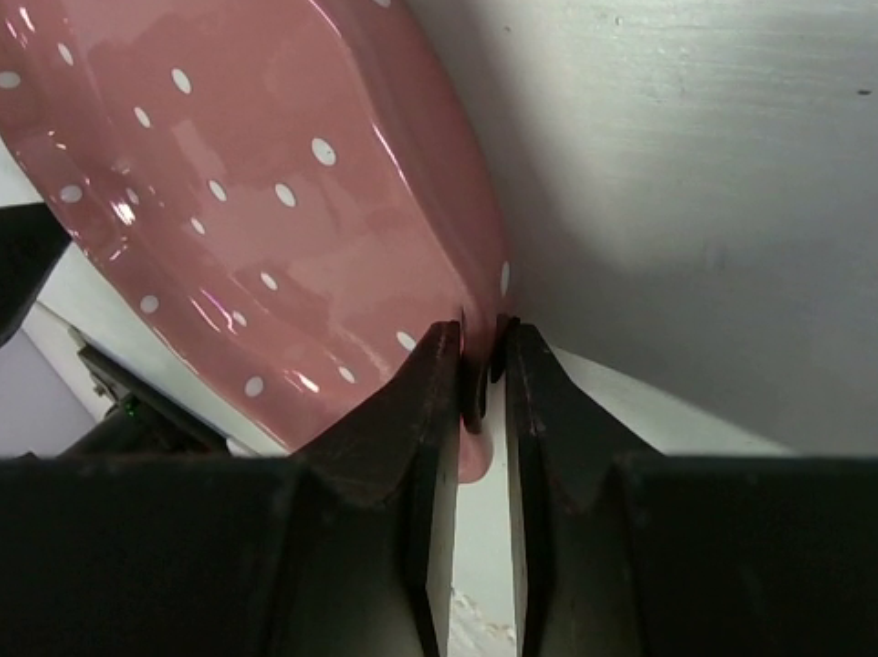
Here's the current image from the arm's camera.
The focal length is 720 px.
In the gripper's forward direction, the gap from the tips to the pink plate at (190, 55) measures 5.0 cm.
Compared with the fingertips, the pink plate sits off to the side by 6.4 cm left.
